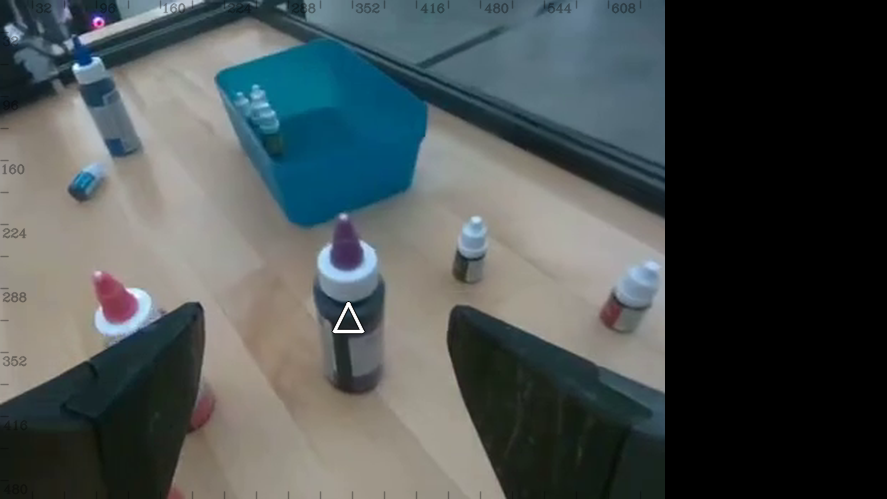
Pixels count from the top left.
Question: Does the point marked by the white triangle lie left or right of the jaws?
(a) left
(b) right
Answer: (b)

